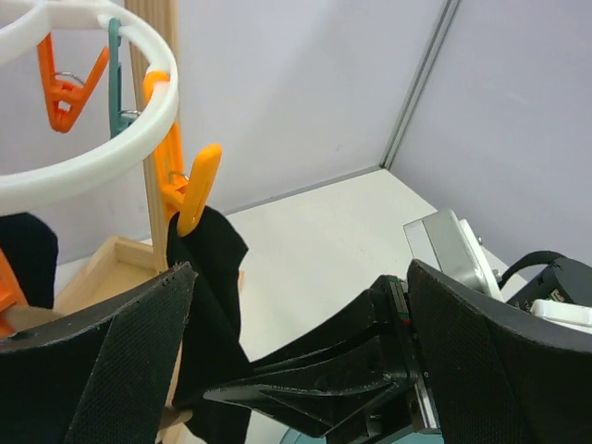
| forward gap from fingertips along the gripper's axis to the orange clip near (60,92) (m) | 0.10 |
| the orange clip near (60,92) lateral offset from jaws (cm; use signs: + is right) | -13 |
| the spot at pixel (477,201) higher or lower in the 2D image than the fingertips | higher |
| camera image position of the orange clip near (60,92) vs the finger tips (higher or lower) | higher |
